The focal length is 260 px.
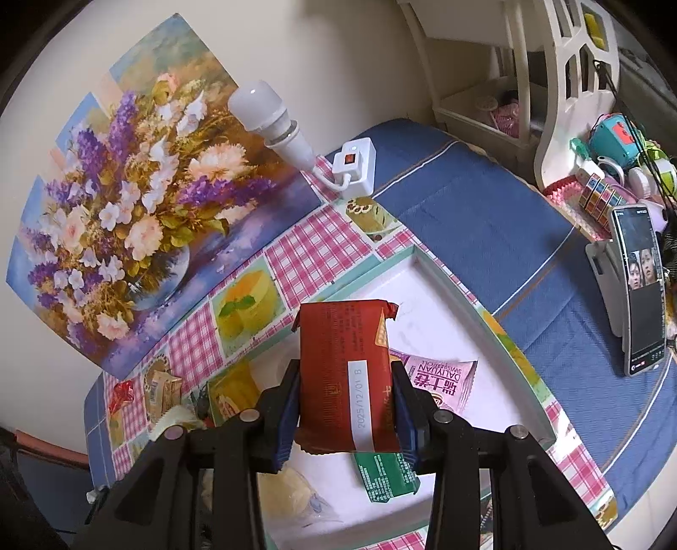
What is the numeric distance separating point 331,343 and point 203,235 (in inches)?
12.46

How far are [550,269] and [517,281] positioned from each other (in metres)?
0.045

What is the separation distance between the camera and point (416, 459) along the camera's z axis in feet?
0.216

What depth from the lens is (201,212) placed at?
31.2 centimetres

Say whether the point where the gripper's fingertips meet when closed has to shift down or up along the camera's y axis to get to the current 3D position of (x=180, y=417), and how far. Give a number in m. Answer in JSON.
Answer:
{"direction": "down", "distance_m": 0.037}

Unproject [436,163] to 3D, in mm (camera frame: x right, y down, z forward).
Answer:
(137, -195, 324)

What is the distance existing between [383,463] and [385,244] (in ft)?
0.756

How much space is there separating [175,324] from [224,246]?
0.182m

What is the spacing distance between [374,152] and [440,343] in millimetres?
313

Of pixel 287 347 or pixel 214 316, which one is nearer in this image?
pixel 287 347

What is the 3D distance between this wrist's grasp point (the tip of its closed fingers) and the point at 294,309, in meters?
0.188

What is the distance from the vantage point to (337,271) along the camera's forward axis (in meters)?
0.306

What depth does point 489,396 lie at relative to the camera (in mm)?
189

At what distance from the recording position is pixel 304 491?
19.3cm

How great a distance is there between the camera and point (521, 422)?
166mm

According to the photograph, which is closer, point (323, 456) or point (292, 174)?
point (323, 456)

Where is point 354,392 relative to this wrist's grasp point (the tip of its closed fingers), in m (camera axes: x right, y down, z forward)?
(0.004, 0.002, -0.027)

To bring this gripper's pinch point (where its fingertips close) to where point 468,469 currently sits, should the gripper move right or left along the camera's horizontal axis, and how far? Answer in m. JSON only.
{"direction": "right", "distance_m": 0.032}

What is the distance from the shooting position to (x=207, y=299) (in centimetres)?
38.6

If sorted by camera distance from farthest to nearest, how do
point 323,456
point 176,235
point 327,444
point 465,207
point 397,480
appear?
point 176,235 → point 465,207 → point 323,456 → point 397,480 → point 327,444

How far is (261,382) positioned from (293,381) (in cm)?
20.6

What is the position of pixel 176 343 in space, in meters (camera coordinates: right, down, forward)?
(-0.285, 0.079, 0.376)

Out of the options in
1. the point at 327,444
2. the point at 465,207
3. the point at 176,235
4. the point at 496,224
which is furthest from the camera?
the point at 176,235

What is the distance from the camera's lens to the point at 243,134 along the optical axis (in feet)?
0.891

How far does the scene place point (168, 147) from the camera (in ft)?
0.788

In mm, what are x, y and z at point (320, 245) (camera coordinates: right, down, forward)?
(-29, -69, 337)

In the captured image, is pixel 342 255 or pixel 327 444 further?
pixel 342 255
